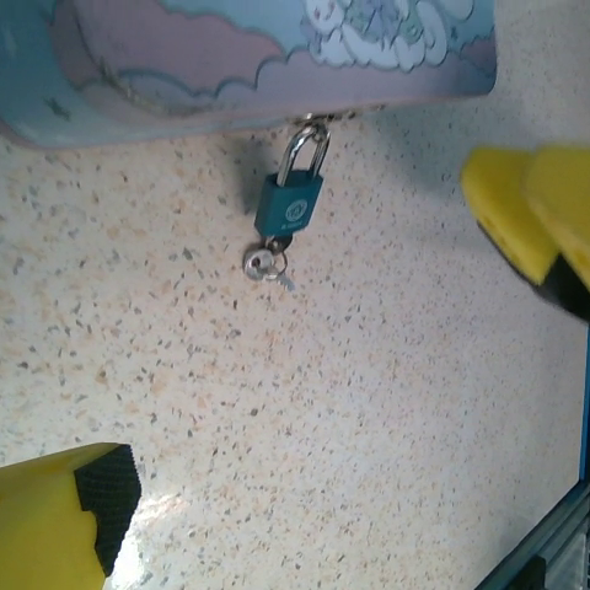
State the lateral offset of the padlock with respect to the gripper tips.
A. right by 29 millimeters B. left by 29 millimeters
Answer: B.
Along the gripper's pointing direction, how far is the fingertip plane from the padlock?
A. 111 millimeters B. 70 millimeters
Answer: A.
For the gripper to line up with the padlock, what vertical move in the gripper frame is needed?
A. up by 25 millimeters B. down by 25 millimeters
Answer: A.
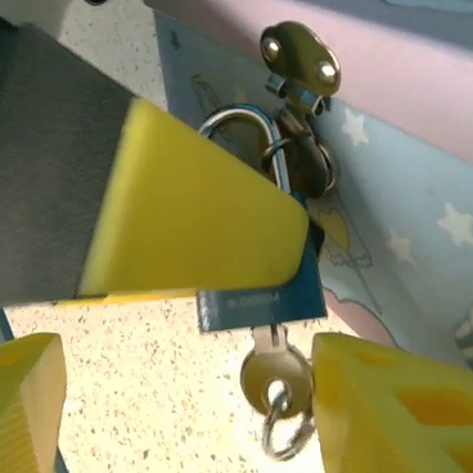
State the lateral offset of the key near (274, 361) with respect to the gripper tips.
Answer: right by 17 millimeters
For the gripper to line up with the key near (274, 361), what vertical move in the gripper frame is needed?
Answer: down by 4 millimeters
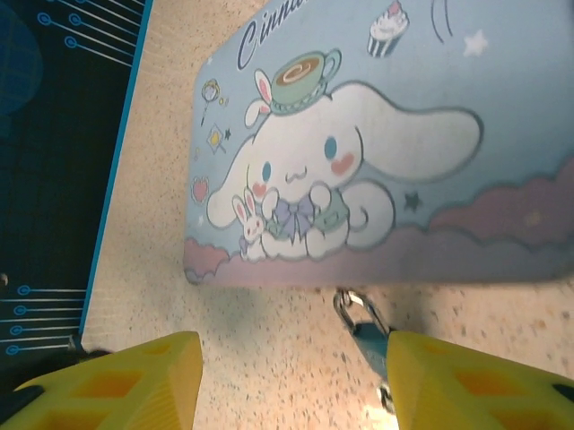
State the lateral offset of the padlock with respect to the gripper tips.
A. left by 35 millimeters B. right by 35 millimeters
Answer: B.
